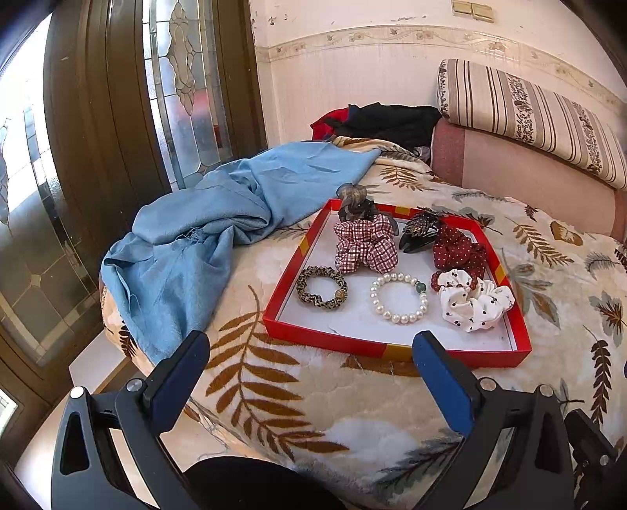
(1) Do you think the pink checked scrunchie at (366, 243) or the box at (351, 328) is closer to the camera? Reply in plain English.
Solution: That would be the box.
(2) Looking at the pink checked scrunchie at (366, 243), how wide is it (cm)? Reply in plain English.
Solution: About 7.0 centimeters across.
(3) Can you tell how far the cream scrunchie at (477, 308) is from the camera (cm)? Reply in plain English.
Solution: Maybe 19.3 centimeters.
